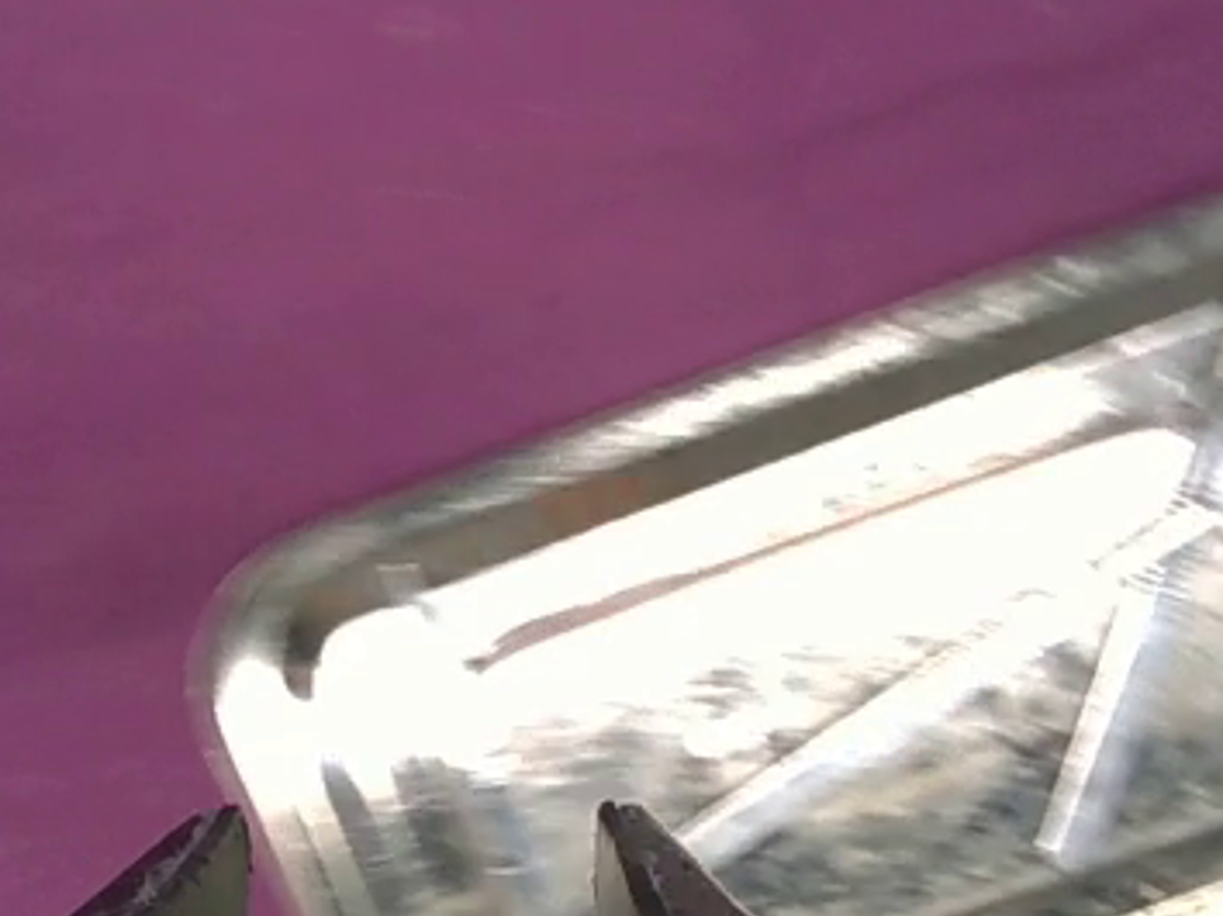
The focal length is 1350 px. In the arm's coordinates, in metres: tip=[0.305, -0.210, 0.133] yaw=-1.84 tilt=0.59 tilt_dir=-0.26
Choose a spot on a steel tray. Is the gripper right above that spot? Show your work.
Steel tray: at (1055, 630)
Where the gripper would land: (451, 574)
Offset right in the image ≈ 0.119 m
Offset up in the image ≈ -0.012 m
Image right, in the arm's axes = (cos(yaw), sin(yaw)) = (cos(-1.84), sin(-1.84)) = (-0.266, -0.964)
Image up, in the arm's axes = (-sin(yaw), cos(yaw)) = (0.964, -0.266)
Move = offset right * image right + offset up * image up = 0.119 * (-0.266, -0.964) + (-0.012) * (0.964, -0.266) = (-0.043, -0.112) m
New position = tip + move = (0.305, -0.210) + (-0.043, -0.112) = (0.262, -0.322) m
Distance to move = sqrt((-0.043)^2 + (-0.112)^2) = 0.120 m
Lined up (within 0.02 m)? 0.120 >= 0.02, so no
